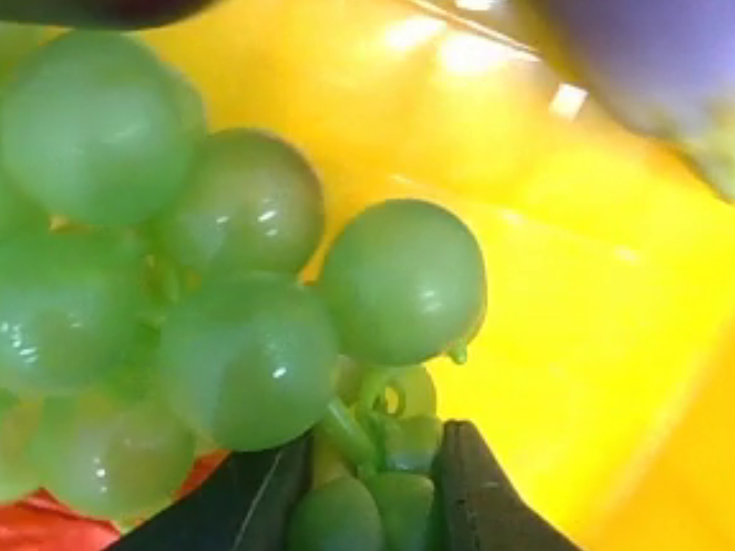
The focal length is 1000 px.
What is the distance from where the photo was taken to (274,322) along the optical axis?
0.12m

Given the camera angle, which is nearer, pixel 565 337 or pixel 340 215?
pixel 340 215

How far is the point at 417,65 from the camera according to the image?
16.0cm

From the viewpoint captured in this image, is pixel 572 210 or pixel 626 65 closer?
pixel 626 65

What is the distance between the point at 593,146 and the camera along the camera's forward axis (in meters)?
0.17

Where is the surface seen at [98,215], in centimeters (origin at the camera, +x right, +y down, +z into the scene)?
(-3.0, -0.7, 11.5)

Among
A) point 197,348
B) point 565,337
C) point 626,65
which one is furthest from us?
point 565,337

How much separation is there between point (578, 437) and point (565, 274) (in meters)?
0.04

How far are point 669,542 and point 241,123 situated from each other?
0.395 ft

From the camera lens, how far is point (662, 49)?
135 mm

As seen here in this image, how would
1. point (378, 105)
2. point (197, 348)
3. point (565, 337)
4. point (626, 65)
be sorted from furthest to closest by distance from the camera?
point (565, 337) > point (378, 105) > point (626, 65) > point (197, 348)

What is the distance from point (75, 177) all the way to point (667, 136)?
0.09 metres

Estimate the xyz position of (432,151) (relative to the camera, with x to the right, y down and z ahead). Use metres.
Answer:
(0.011, -0.021, 0.168)

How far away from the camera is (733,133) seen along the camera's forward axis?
0.15 metres

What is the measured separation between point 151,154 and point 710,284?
12.3cm

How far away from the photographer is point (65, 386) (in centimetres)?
11.8

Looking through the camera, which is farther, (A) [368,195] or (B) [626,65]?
(A) [368,195]

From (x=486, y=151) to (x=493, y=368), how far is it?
0.04m

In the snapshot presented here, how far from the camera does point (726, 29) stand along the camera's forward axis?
134 millimetres

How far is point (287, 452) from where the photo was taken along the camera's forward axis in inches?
4.74

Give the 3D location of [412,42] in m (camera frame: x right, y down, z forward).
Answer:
(0.007, -0.037, 0.159)

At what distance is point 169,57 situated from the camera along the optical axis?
152mm

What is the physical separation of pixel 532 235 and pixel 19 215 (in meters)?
0.09
